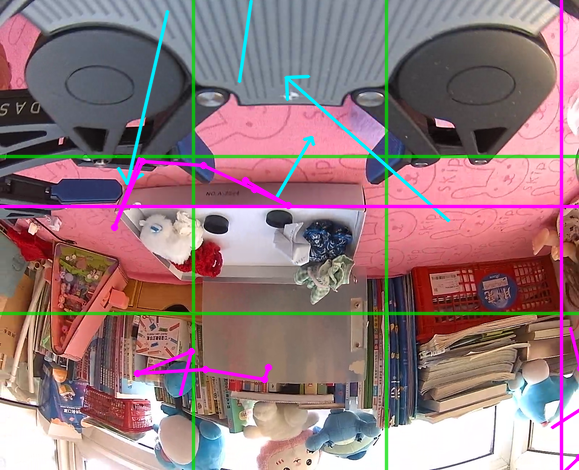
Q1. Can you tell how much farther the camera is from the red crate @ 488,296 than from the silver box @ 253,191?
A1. 139 millimetres.

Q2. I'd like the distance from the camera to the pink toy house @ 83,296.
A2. 436 millimetres.

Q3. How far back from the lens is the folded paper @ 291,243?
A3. 336 millimetres.

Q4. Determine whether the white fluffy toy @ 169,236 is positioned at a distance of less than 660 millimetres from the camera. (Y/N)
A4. Y.

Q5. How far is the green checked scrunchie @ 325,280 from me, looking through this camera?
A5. 343 millimetres.

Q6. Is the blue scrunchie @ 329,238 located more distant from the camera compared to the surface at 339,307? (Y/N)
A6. N.

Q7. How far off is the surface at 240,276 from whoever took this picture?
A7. 464 millimetres.

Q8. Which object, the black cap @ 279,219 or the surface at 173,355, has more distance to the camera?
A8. The surface at 173,355.

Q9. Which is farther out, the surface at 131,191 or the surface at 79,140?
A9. The surface at 131,191.

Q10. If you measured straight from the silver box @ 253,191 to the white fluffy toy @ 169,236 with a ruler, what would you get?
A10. 129 millimetres.

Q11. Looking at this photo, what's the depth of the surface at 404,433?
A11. 516 millimetres.

